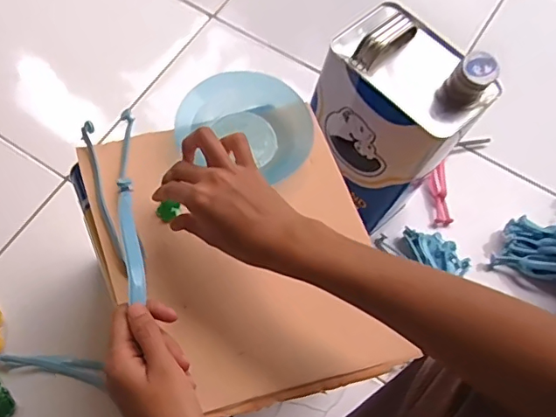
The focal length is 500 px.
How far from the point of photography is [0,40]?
35.14 inches

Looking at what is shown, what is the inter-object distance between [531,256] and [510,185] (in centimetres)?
13.9

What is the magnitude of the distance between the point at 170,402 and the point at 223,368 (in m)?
0.129

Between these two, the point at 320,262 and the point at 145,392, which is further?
the point at 320,262

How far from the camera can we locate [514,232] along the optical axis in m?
0.774

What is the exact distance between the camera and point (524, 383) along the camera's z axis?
1.025 feet

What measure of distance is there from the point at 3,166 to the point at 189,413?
24.22 inches

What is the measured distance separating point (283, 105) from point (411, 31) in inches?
7.61

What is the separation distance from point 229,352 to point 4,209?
1.672ft

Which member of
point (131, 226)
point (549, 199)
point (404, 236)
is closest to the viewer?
point (131, 226)

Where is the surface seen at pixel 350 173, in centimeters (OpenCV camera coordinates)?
(8.3, -3.8, 68.7)

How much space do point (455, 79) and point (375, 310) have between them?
31.3 cm

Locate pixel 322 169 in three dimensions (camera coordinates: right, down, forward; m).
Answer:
(0.036, -0.033, 0.512)

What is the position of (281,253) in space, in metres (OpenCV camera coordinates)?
(0.000, 0.035, 0.374)

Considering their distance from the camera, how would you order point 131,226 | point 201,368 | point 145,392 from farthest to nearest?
point 201,368, point 131,226, point 145,392

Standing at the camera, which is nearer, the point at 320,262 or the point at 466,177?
the point at 320,262

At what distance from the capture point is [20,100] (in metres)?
0.918

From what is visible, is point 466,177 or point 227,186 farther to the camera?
point 466,177

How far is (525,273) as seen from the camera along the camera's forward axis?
29.75 inches

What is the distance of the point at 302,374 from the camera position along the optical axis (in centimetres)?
41.5

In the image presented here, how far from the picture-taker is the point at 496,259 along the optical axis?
773 millimetres

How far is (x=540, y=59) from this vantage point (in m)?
1.231

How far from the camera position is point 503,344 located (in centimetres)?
31.6
